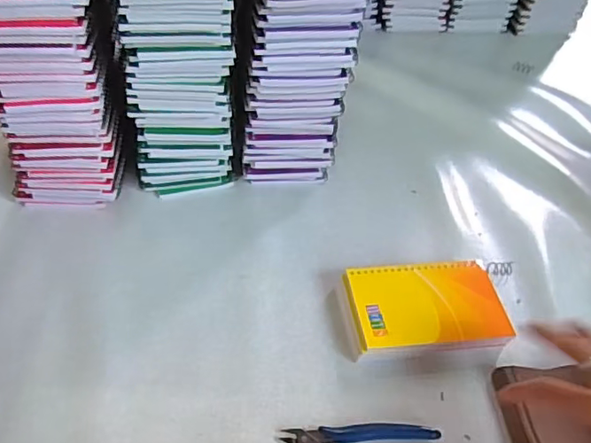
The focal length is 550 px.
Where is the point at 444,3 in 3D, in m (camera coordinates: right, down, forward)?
(0.206, -0.307, 0.802)

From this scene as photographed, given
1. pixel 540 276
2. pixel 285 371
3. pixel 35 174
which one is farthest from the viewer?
pixel 540 276

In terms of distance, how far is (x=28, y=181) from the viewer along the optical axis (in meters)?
0.511

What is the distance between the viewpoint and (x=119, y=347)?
1.487 ft

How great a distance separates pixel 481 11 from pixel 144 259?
24.41 inches

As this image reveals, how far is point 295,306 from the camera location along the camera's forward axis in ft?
1.634

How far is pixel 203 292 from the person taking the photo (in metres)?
0.499

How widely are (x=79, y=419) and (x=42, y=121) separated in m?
0.256

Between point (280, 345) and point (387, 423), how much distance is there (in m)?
0.106

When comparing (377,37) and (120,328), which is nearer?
(120,328)

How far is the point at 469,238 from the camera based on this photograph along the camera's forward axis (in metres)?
0.573

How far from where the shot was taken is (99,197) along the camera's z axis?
20.93 inches

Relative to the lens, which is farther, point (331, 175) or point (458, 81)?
point (458, 81)

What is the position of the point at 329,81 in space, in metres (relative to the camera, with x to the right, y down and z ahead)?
(0.029, -0.128, 0.507)

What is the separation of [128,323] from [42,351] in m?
0.074

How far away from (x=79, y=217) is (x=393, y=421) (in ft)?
1.157

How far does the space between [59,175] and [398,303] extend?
339mm

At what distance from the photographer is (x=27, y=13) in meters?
0.402

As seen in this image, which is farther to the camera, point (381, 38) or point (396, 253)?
point (381, 38)

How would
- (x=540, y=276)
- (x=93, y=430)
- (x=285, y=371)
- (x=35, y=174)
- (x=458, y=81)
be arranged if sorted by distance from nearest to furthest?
1. (x=93, y=430)
2. (x=285, y=371)
3. (x=35, y=174)
4. (x=540, y=276)
5. (x=458, y=81)

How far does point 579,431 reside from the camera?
16.32 inches

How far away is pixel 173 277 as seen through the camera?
1.664 feet

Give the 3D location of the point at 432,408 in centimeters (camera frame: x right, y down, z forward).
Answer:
(10.9, 15.1, 45.0)
